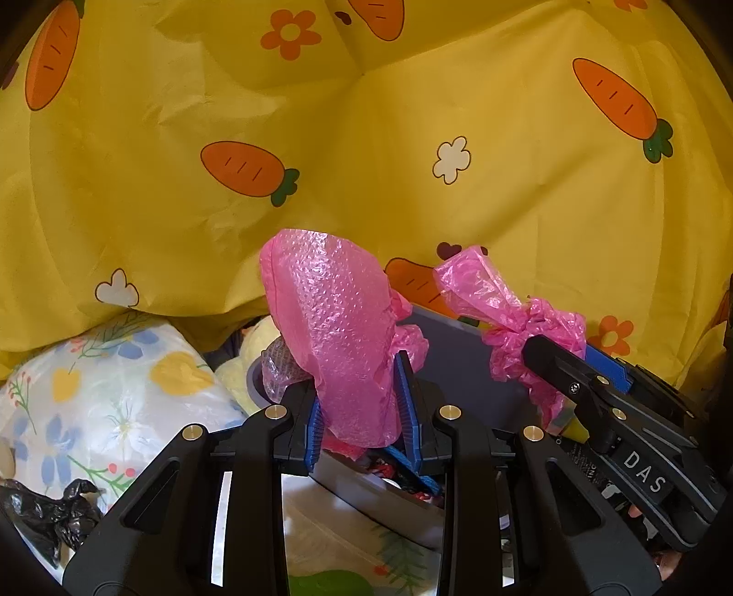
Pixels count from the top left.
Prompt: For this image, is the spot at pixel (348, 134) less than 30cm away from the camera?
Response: No.

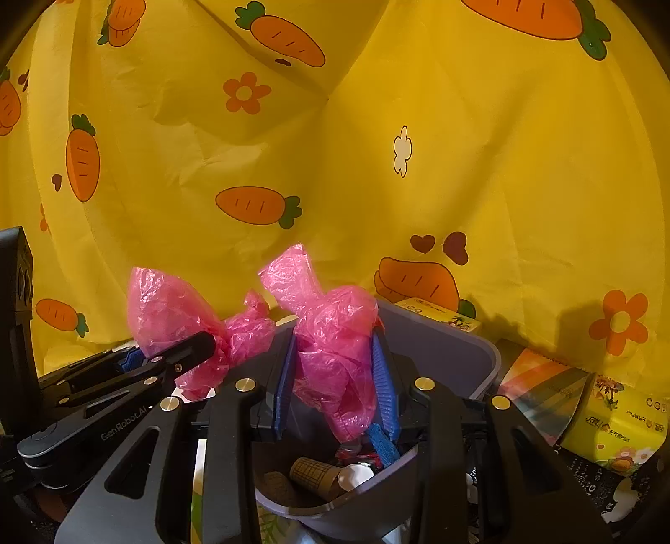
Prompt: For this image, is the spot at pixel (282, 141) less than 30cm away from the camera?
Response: No.

